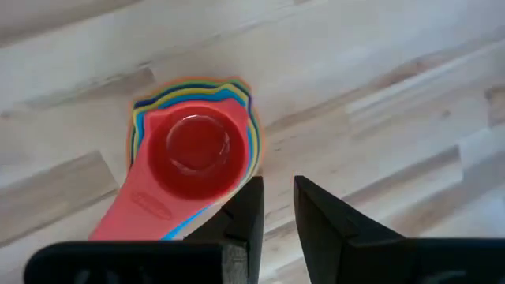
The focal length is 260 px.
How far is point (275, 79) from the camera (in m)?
0.217
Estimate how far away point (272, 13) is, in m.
0.205
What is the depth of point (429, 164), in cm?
26.9
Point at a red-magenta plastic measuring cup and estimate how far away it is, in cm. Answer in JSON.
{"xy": [188, 169], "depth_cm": 15.3}
